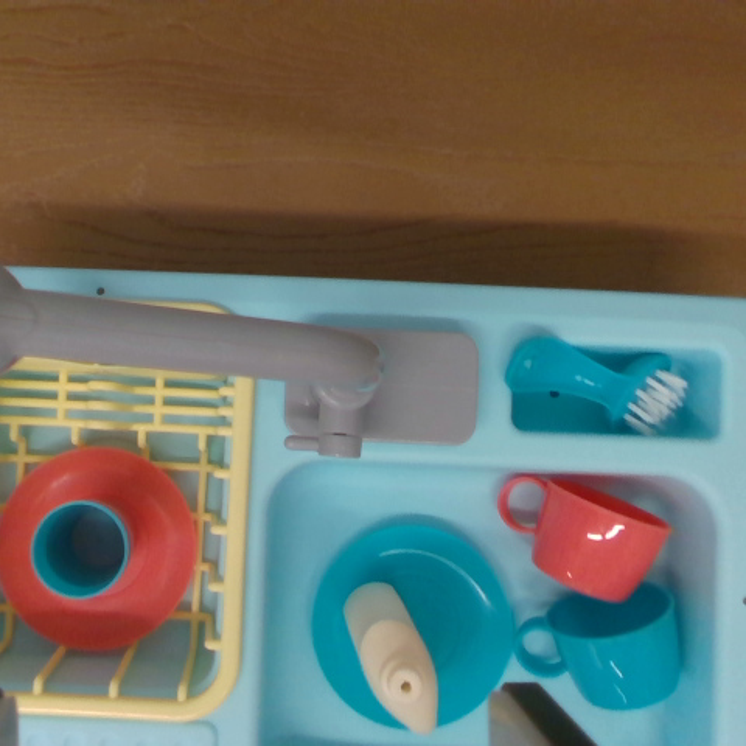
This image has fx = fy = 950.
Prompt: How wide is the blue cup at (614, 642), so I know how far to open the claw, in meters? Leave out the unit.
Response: 0.051

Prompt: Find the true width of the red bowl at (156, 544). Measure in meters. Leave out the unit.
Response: 0.098

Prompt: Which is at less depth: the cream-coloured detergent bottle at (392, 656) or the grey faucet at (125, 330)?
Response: grey faucet

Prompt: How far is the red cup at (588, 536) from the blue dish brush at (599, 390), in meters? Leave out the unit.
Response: 0.067

